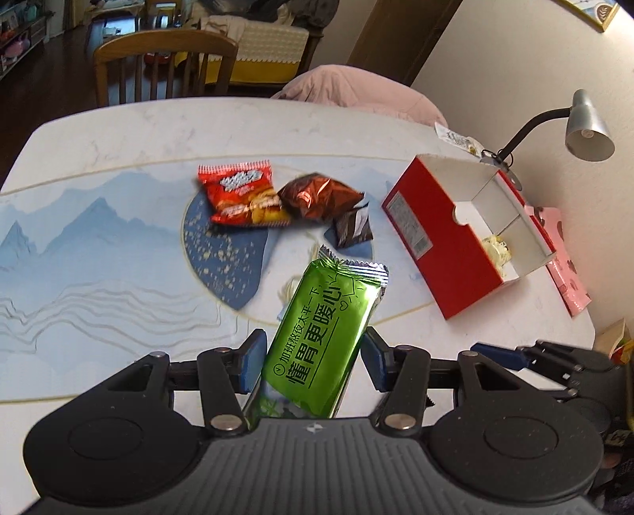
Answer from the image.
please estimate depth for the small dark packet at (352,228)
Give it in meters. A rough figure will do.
0.37 meters
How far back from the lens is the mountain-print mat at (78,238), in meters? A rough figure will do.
0.26 meters
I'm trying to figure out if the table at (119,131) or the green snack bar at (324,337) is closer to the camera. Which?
the green snack bar
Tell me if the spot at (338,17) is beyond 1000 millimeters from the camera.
yes
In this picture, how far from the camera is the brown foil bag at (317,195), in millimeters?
342 millimeters
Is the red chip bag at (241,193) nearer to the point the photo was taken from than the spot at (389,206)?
yes
